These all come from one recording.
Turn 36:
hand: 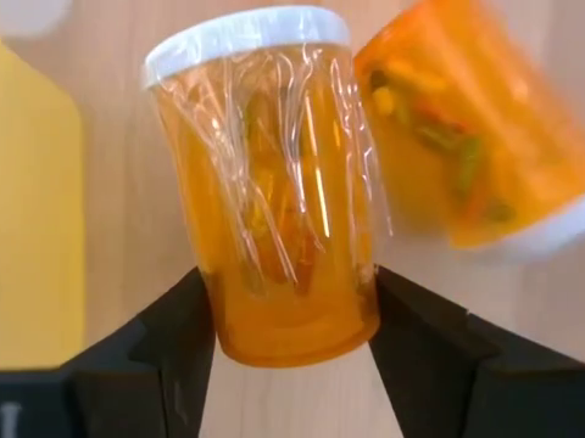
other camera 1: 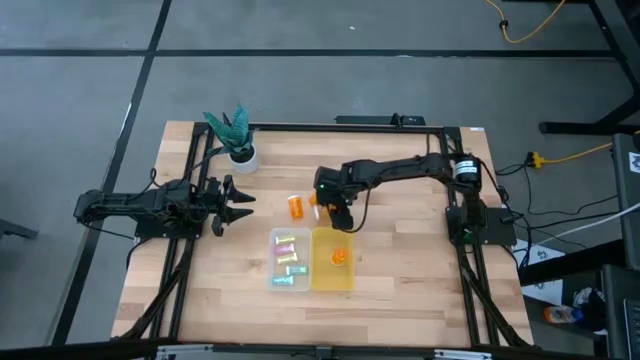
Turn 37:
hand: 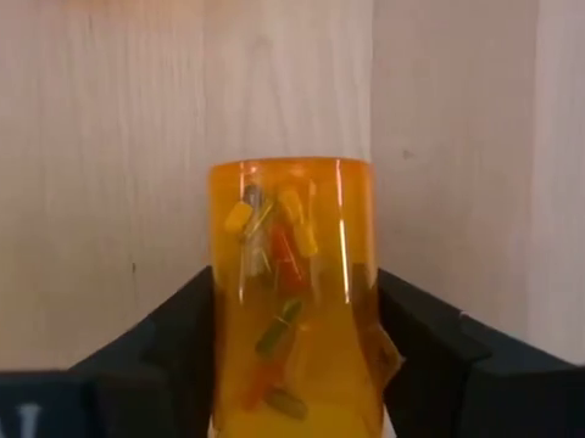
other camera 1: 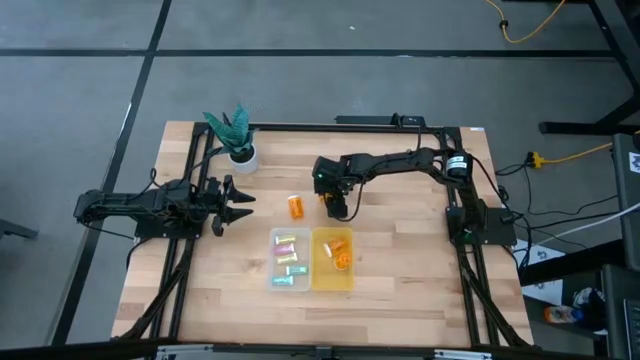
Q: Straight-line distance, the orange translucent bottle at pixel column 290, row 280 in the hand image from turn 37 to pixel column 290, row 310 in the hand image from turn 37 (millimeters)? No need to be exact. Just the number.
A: 6
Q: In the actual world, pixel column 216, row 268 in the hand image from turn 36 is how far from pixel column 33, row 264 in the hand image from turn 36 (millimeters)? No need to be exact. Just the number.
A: 90
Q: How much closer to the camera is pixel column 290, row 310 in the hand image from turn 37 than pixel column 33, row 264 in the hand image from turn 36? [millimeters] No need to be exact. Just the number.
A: 52
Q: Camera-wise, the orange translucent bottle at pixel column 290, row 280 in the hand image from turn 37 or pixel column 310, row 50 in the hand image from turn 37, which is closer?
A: orange translucent bottle at pixel column 290, row 280 in the hand image from turn 37
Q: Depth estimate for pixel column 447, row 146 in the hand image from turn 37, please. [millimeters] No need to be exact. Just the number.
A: 115
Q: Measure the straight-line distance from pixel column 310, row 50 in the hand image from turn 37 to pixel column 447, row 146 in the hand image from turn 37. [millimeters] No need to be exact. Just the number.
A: 47
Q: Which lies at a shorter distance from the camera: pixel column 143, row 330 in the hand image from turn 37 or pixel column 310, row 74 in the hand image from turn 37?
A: pixel column 143, row 330 in the hand image from turn 37
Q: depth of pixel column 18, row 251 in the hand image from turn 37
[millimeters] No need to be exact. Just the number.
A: 102
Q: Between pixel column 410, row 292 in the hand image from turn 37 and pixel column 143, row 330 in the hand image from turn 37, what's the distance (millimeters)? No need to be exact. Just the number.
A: 58
